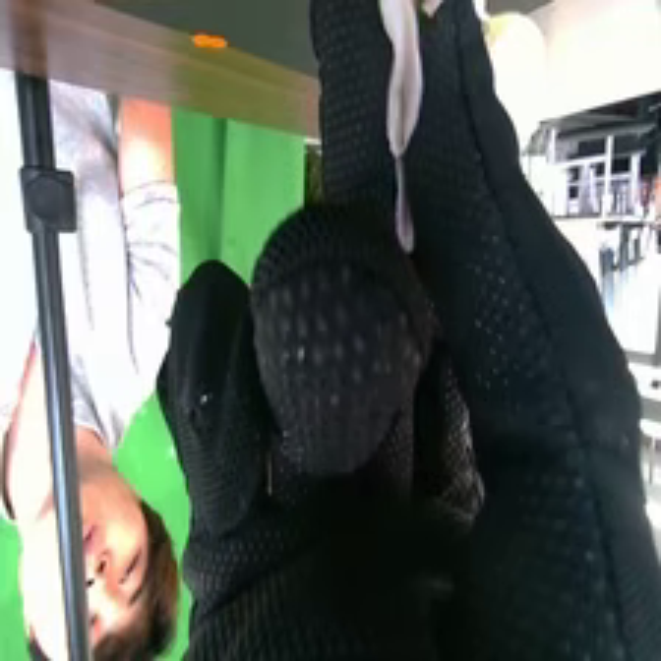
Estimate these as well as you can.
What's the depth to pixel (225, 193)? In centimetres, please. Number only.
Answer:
113
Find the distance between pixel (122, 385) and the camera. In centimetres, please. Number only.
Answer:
54
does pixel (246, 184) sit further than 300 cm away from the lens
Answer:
no
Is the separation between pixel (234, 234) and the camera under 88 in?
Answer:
yes
